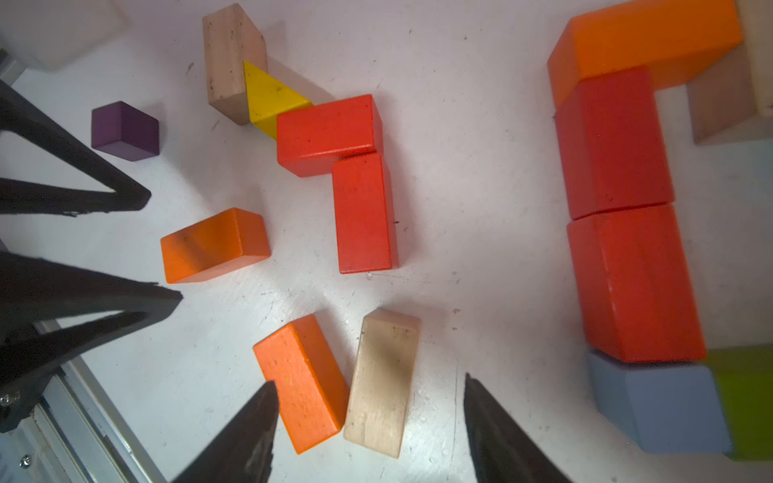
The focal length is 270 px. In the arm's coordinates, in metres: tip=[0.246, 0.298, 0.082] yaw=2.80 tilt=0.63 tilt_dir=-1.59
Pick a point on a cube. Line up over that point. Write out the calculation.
Cube: pixel (125, 130)
Going straight down, the gripper lands at: (395, 361)
Error right in the picture ≈ -0.203 m
Error up in the picture ≈ 0.137 m
Picture right, in the arm's axes = (cos(yaw), sin(yaw)) = (cos(2.80), sin(2.80)) = (-0.942, 0.335)
Picture up, in the arm's axes = (-sin(yaw), cos(yaw)) = (-0.335, -0.942)
Move = error right * picture right + error up * picture up = -0.203 * (-0.942, 0.335) + 0.137 * (-0.335, -0.942) = (0.145, -0.197) m
Target = tip + move = (0.246, 0.298) + (0.145, -0.197) = (0.391, 0.101) m
Distance to move = sqrt(0.145^2 + (-0.197)^2) = 0.245 m
Already lined up (within 0.02 m)? 0.245 >= 0.02, so no
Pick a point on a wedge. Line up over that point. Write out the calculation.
Wedge: pixel (268, 98)
Going straight down, the gripper lands at: (395, 361)
Error right in the picture ≈ -0.078 m
Error up in the picture ≈ 0.139 m
Picture right, in the arm's axes = (cos(yaw), sin(yaw)) = (cos(2.80), sin(2.80)) = (-0.942, 0.335)
Picture up, in the arm's axes = (-sin(yaw), cos(yaw)) = (-0.335, -0.942)
Move = error right * picture right + error up * picture up = -0.078 * (-0.942, 0.335) + 0.139 * (-0.335, -0.942) = (0.027, -0.157) m
Target = tip + move = (0.246, 0.298) + (0.027, -0.157) = (0.273, 0.141) m
Distance to move = sqrt(0.027^2 + (-0.157)^2) = 0.159 m
Already lined up (within 0.02 m)? 0.159 >= 0.02, so no
